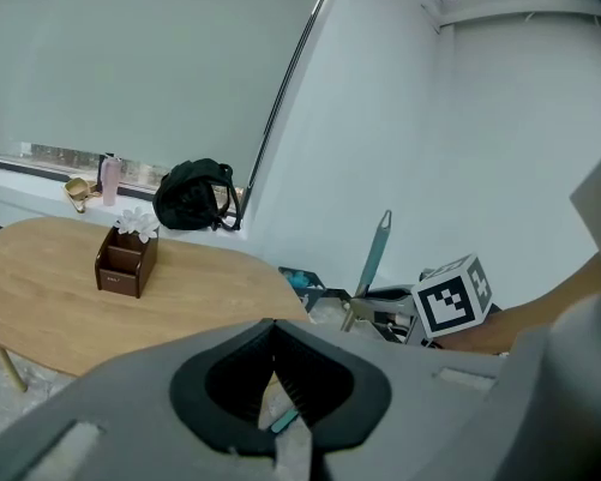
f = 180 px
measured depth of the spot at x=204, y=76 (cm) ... 66
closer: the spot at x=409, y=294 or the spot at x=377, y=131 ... spot at x=409, y=294
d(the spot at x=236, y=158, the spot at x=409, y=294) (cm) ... 103
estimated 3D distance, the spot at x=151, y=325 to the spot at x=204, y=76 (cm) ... 113
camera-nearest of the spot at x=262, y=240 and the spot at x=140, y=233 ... spot at x=140, y=233
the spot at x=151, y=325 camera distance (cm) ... 26
